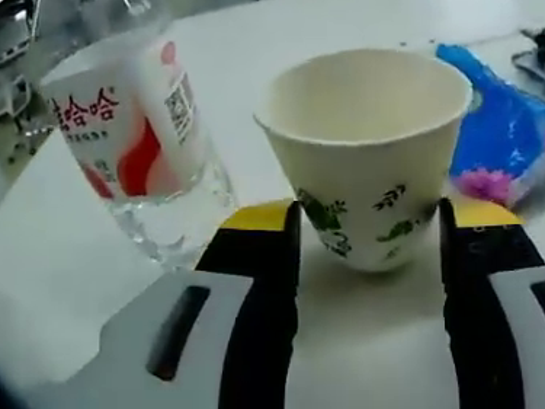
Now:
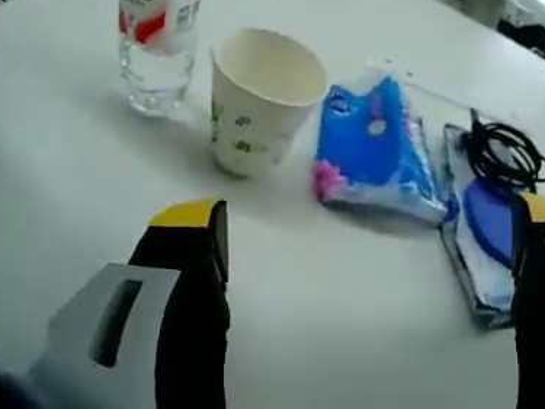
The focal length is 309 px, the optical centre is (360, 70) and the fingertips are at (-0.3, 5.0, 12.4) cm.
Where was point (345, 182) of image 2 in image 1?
[507, 175]
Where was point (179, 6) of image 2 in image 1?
[163, 97]
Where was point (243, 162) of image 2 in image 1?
[401, 249]
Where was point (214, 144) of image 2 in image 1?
[345, 257]
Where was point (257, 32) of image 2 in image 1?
[298, 68]
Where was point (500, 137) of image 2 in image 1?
out of view
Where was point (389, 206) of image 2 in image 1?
out of view
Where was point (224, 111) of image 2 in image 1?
[346, 202]
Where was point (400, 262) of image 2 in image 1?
out of view
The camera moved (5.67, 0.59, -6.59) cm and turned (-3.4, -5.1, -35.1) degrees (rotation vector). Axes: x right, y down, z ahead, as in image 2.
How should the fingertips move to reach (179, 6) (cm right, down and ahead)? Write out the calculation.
Match in image 1: (163, 97)
Lens distortion: too large to triangulate
Estimated depth ≈ 15.1 cm
Right of the camera ≈ -10.3 cm
Down from the camera ≈ -3.6 cm
Offset = (right, down, depth) - fingertips = (-10.3, -3.6, 15.1) - (-0.3, 5.0, 12.4) = (-10.0, -8.6, 2.7) cm
If I closed now, would that point be between the fingertips? no
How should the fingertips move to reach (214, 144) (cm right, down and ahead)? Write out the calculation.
Match in image 1: (345, 257)
Lens distortion: too large to triangulate
Estimated depth ≈ 17.9 cm
Right of the camera ≈ -9.5 cm
Down from the camera ≈ 4.8 cm
Offset = (right, down, depth) - fingertips = (-9.5, 4.8, 17.9) - (-0.3, 5.0, 12.4) = (-9.2, -0.2, 5.5) cm
If I closed now, would that point be between the fingertips? no
